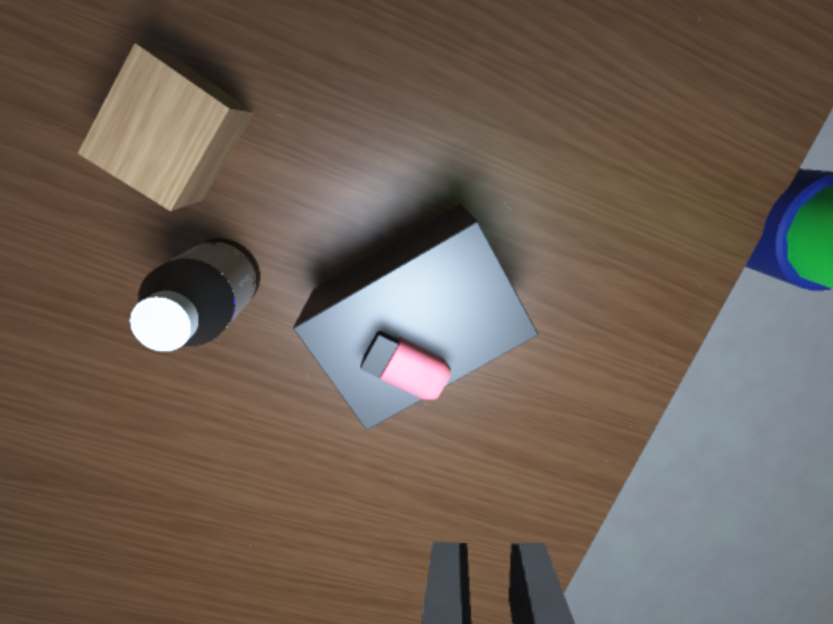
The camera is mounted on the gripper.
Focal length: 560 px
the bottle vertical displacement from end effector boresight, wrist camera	1.2 inches up.
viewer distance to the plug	12.8 inches.
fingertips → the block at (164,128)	12.1 inches.
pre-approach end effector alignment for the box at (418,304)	1.0 inches left, then 0.8 inches up.
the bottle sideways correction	5.9 inches left.
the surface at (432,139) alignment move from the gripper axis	0.8 inches left, then 4.8 inches up.
